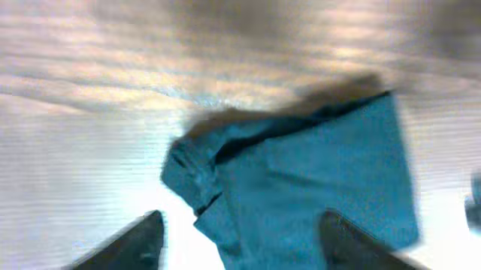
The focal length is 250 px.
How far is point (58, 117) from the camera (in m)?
0.188
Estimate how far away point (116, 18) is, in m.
0.180
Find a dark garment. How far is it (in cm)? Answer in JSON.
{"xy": [264, 172], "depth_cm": 20.9}
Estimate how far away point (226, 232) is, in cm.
21.3
